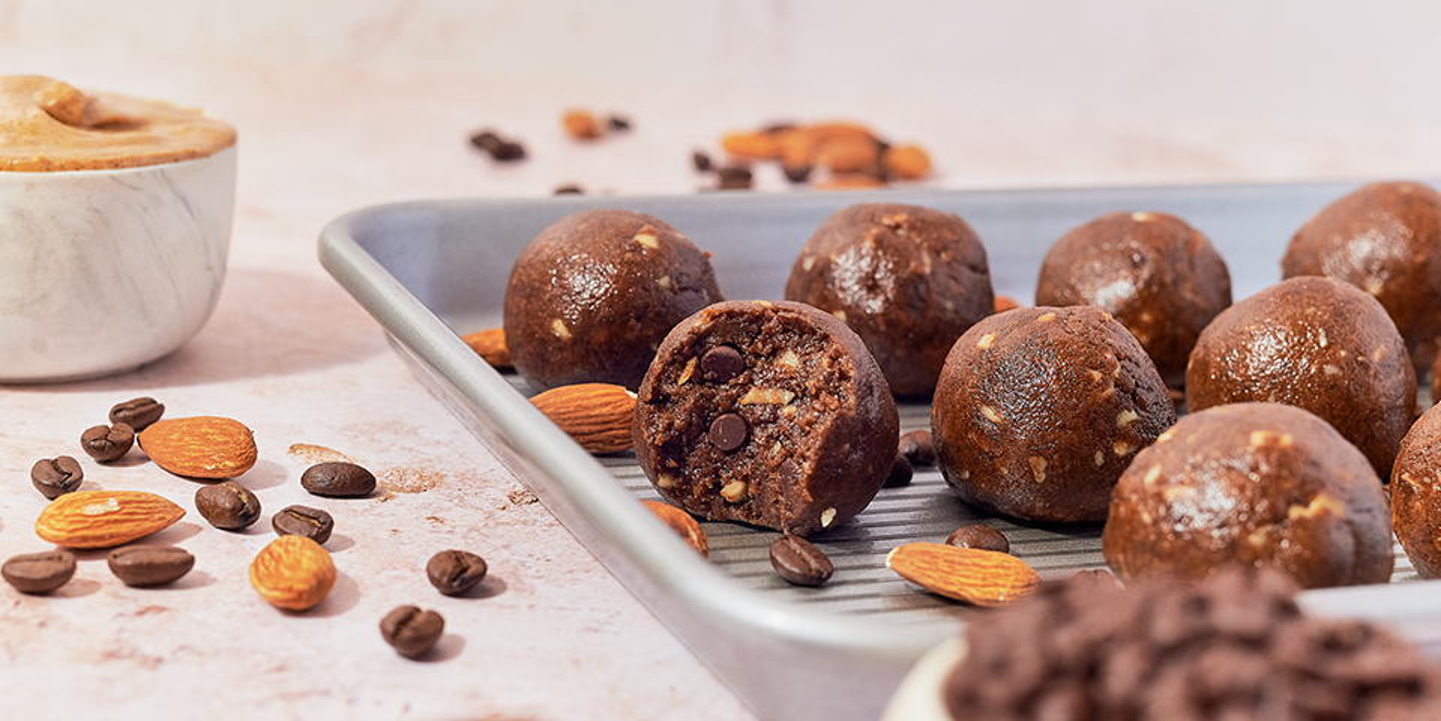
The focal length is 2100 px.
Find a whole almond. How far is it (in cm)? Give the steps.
Location: (964, 573)
Edge pixels: (886, 559), (1039, 585)
Size in pixels = √((1039 − 886)² + (585 − 559)²) = 155 px
True size ≈ 2.2 cm
Distance = focal length × true size / size in pixels = 2100 × 2.2 / 155 = 29.8 cm
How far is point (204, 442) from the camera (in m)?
0.34
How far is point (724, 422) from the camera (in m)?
0.32
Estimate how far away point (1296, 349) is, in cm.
33.8
